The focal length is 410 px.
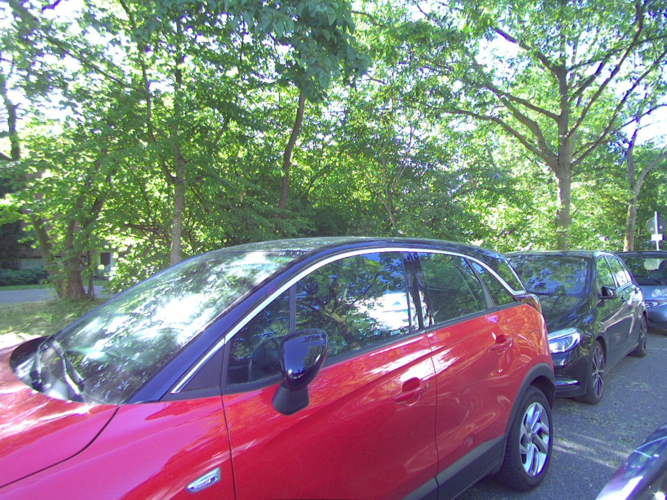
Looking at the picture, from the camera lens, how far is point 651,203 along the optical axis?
2917 centimetres

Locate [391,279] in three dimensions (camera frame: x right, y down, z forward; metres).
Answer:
(0.51, 0.25, 3.71)

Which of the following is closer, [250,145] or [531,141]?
[250,145]

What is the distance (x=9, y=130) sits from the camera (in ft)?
32.2

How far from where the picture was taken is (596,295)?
455 cm

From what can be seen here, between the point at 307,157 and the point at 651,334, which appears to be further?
the point at 307,157

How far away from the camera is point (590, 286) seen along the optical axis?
4795 mm

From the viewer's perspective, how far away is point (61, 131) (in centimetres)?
825

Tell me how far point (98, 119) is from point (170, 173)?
2122 millimetres

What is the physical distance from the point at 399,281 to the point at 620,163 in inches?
1086

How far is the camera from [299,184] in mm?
12230

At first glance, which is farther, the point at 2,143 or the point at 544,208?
the point at 544,208

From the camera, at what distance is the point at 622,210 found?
29801 mm

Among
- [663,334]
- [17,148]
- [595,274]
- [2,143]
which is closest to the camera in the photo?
[595,274]

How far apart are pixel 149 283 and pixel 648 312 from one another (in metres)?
7.17

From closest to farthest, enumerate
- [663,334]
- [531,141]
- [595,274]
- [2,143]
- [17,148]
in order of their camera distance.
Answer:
[595,274] → [663,334] → [17,148] → [2,143] → [531,141]

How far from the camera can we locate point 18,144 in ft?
31.7

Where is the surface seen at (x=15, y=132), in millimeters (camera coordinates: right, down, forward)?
(-7580, -2690, 9492)

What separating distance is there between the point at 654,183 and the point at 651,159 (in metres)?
5.96

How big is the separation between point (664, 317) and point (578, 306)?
190 inches

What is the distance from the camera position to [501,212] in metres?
12.7

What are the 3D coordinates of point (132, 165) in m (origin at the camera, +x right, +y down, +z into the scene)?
(-4.48, -1.81, 9.01)

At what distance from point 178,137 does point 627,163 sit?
28.8m
